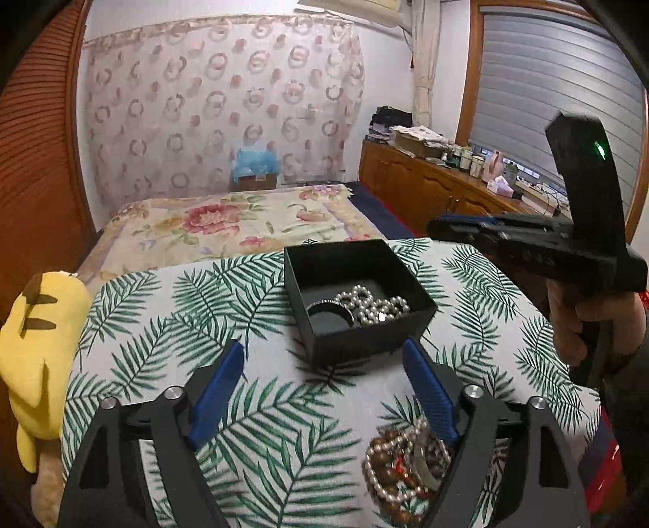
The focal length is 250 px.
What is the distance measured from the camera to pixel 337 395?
208mm

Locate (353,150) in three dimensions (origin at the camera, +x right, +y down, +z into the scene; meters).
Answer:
(0.267, -1.168, 2.099)

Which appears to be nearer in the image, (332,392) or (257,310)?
(332,392)

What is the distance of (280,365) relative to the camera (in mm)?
227

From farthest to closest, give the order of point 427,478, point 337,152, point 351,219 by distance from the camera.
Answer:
1. point 337,152
2. point 351,219
3. point 427,478

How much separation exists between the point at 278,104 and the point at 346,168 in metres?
0.89

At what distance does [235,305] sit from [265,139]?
75.72 inches

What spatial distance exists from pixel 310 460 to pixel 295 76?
7.216ft

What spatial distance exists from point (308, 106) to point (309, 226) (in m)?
1.34

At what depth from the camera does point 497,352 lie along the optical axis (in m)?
0.25

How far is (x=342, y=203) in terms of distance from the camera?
1.29 m

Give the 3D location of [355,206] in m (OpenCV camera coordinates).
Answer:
(0.166, -0.371, 1.284)

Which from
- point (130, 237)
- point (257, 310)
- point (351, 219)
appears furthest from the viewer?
point (351, 219)

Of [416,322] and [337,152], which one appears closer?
[416,322]

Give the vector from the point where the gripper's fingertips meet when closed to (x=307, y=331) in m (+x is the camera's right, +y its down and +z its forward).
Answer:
(-0.014, 0.013, 0.081)

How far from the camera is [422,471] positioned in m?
0.13

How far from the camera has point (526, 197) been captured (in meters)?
1.18

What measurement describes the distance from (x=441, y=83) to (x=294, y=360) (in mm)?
2362

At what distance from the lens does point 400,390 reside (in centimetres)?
21.4

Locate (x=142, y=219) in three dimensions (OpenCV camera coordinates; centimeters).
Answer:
(-86.4, -27.2, 93.1)

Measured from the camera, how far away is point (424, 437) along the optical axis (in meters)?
0.15

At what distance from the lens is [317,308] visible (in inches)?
11.08

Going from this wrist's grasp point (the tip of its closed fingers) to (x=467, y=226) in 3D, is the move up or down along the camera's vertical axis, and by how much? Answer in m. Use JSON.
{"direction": "up", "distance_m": 0.070}

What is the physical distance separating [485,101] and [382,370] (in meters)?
2.11

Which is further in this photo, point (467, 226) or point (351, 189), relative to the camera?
point (351, 189)

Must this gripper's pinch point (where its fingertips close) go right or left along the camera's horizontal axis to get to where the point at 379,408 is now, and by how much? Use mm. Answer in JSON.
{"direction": "right", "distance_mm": 50}

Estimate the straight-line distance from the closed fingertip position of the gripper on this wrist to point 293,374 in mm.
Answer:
110
